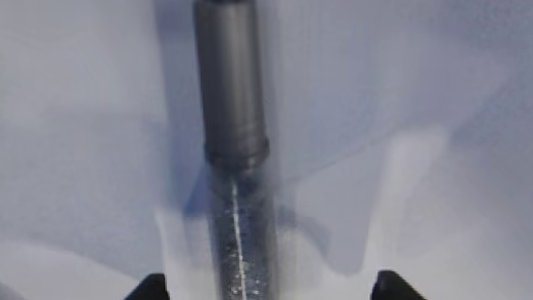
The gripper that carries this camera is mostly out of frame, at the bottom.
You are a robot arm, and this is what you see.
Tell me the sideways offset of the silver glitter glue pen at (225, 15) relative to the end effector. Left by 0.7 centimeters.
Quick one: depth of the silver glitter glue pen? 9.2 centimeters.
